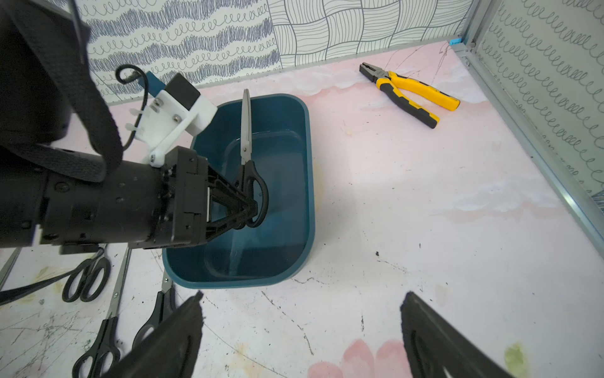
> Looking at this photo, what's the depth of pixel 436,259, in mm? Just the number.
235
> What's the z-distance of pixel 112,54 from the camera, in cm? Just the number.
43.6
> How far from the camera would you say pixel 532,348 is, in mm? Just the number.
189
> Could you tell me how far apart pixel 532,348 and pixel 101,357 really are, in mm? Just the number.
436
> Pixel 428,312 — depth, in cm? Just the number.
8.0
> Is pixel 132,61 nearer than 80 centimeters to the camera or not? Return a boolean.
True
